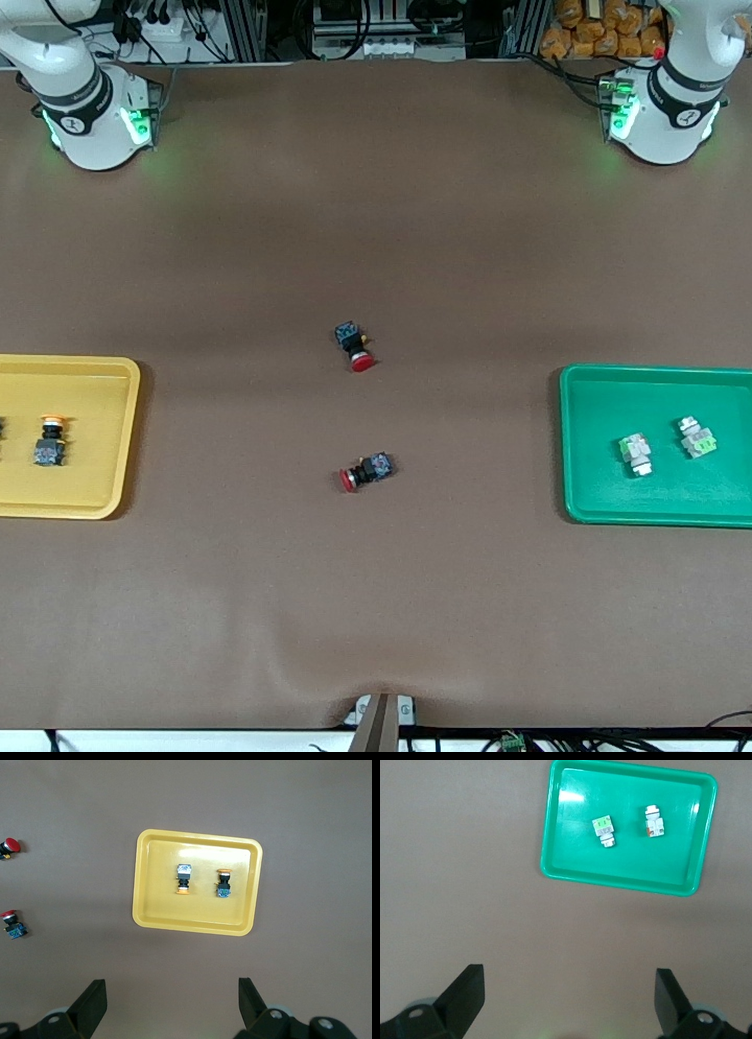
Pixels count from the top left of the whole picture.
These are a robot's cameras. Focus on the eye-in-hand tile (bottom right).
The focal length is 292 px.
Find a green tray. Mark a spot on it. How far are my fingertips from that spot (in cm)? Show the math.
Where the fingertips would meet: at (569, 984), depth ≈ 16.4 cm
Green tray: at (563, 852), depth ≈ 63.9 cm
Ahead = object depth - fingertip depth = 63.9 - 16.4 = 47.5 cm
Right of the fingertips ≈ -4.3 cm
Down from the fingertips ≈ -11.0 cm
Total distance = √(ahead² + right² + down²) = √(47.5² + (-4.3)² + (-11.0)²) = 48.9 cm
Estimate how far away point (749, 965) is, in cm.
66.6
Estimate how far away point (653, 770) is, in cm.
57.8
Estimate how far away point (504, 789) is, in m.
0.619
